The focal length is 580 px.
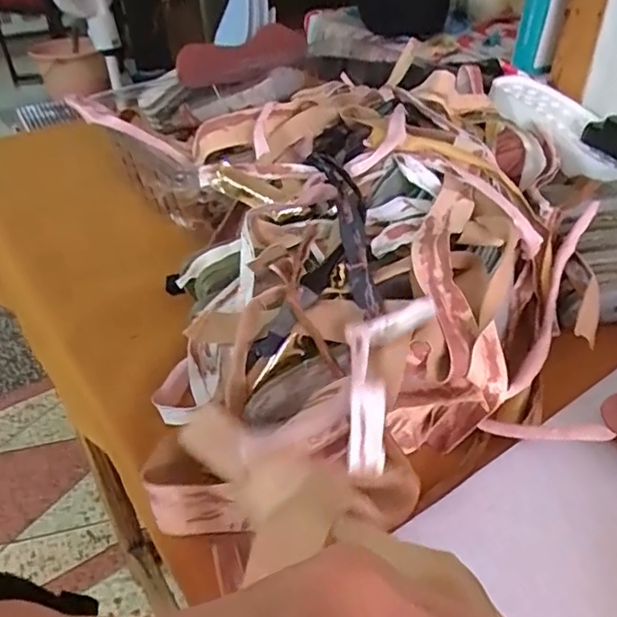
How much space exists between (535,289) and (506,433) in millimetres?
131

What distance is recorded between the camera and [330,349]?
375mm

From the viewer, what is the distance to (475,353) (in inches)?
13.73

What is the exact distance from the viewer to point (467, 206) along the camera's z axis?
441mm

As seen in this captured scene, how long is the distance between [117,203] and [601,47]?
23.07 inches

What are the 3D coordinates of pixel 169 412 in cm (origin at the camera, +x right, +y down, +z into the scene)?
(-9.5, 7.1, 39.6)

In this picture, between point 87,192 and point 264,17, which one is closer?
point 87,192

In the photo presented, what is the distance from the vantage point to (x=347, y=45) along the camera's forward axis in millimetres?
889

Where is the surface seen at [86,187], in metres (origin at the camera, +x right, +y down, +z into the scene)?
(-0.266, -0.146, 0.695)

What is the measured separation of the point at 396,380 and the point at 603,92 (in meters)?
0.499

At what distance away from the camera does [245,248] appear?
0.469 m

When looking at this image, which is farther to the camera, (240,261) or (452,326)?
(240,261)

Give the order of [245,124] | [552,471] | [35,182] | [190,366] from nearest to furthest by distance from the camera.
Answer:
[552,471], [190,366], [245,124], [35,182]

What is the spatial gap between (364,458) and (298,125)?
1.103ft

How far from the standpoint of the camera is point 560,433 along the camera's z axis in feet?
1.197

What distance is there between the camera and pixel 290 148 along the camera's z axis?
1.737ft

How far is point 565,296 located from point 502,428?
13.0 cm

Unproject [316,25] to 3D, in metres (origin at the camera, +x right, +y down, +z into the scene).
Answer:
(0.015, -0.510, 1.027)

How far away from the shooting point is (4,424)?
4.755 feet

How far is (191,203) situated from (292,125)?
16.8cm

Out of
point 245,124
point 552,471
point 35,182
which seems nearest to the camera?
point 552,471

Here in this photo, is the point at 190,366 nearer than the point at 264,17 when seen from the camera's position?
Yes

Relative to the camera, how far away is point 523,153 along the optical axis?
0.589 meters
